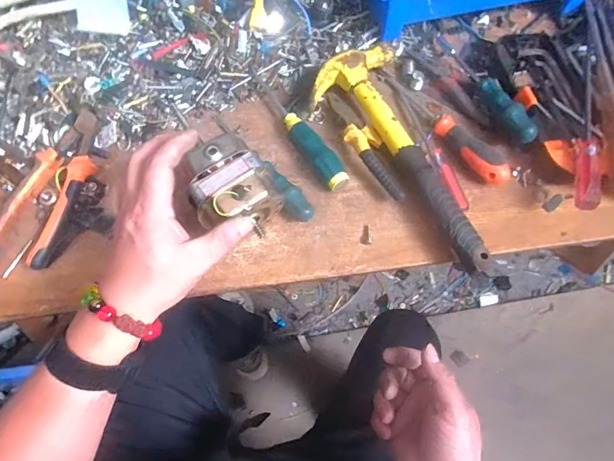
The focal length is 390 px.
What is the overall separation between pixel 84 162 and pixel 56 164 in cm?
3.2

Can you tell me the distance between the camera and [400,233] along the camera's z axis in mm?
435

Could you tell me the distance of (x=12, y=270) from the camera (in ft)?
1.342

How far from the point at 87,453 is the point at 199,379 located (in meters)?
0.262

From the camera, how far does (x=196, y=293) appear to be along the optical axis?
0.405 metres

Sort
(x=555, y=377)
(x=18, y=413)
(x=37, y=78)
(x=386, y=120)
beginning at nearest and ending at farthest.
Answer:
(x=18, y=413) → (x=386, y=120) → (x=37, y=78) → (x=555, y=377)

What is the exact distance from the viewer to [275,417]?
0.975 metres

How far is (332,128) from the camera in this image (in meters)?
0.477

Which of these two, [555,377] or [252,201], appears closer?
[252,201]

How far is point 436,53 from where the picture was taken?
0.526 metres

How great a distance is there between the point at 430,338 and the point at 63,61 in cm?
64.9

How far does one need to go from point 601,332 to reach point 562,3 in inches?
38.38

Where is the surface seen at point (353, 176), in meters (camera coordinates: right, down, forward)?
(0.055, -0.064, 0.462)

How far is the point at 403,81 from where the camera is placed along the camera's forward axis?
0.510 meters

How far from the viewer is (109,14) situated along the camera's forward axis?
512 mm

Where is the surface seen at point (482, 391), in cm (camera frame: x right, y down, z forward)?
(45.7, 41.7, 101.2)

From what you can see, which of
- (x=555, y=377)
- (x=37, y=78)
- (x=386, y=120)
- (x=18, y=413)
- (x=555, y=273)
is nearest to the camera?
(x=18, y=413)

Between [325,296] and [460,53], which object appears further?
[325,296]

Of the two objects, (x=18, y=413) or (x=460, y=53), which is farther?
(x=460, y=53)

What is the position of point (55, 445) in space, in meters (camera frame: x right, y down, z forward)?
(-0.186, 0.159, 0.289)

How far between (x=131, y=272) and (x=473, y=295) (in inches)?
42.03

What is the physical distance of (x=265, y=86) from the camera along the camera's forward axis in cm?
50.3

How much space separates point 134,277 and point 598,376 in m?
1.234
